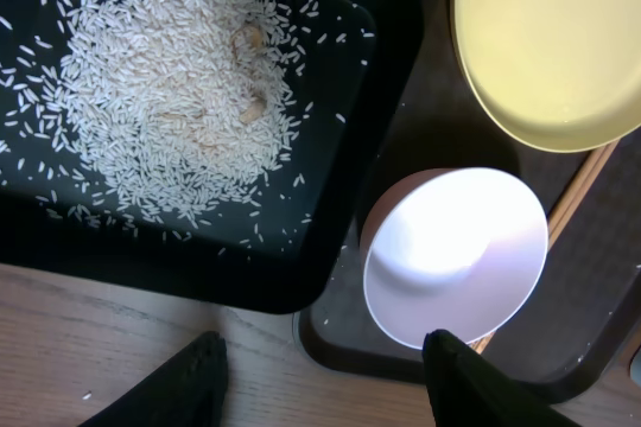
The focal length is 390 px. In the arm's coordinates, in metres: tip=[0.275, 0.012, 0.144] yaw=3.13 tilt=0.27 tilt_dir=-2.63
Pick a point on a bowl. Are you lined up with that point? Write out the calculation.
Bowl: at (455, 241)
Spot straight below the gripper: (263, 191)
Error right in the picture ≈ 0.131 m
Error up in the picture ≈ -0.041 m
Picture right, in the arm's axes = (cos(yaw), sin(yaw)) = (cos(3.13), sin(3.13)) = (-1.000, 0.012)
Picture up, in the arm's axes = (-sin(yaw), cos(yaw)) = (-0.012, -1.000)
Move = error right × picture right + error up × picture up = 0.131 × (-1.000, 0.012) + (-0.041) × (-0.012, -1.000) = (-0.131, 0.043) m
Goal = tip + move = (0.275, 0.012) + (-0.131, 0.043) = (0.144, 0.055) m
Distance to move = √((-0.131)² + 0.043²) = 0.138 m
Lined up (within 0.02 m)? 0.138 ≥ 0.02, so no
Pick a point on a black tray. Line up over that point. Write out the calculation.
Black tray: at (267, 278)
Spot straight below the gripper: (263, 191)
Error right in the picture ≈ -0.001 m
Error up in the picture ≈ -0.056 m
Picture right, in the arm's axes = (cos(yaw), sin(yaw)) = (cos(3.13), sin(3.13)) = (-1.000, 0.012)
Picture up, in the arm's axes = (-sin(yaw), cos(yaw)) = (-0.012, -1.000)
Move = error right × picture right + error up × picture up = -0.001 × (-1.000, 0.012) + (-0.056) × (-0.012, -1.000) = (0.002, 0.056) m
Goal = tip + move = (0.275, 0.012) + (0.002, 0.056) = (0.277, 0.068) m
Distance to move = √(0.002² + 0.056²) = 0.056 m
Lined up before moving (within 0.02 m)? 0.056 ≥ 0.02, so no
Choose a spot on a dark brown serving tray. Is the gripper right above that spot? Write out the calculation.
Dark brown serving tray: at (632, 229)
Spot straight below the gripper: (263, 191)
Error right in the picture ≈ 0.296 m
Error up in the picture ≈ -0.047 m
Picture right, in the arm's axes = (cos(yaw), sin(yaw)) = (cos(3.13), sin(3.13)) = (-1.000, 0.012)
Picture up, in the arm's axes = (-sin(yaw), cos(yaw)) = (-0.012, -1.000)
Move = error right × picture right + error up × picture up = 0.296 × (-1.000, 0.012) + (-0.047) × (-0.012, -1.000) = (-0.295, 0.051) m
Goal = tip + move = (0.275, 0.012) + (-0.295, 0.051) = (-0.020, 0.063) m
Distance to move = √((-0.295)² + 0.051²) = 0.299 m
Lined up (within 0.02 m)? 0.299 ≥ 0.02, so no
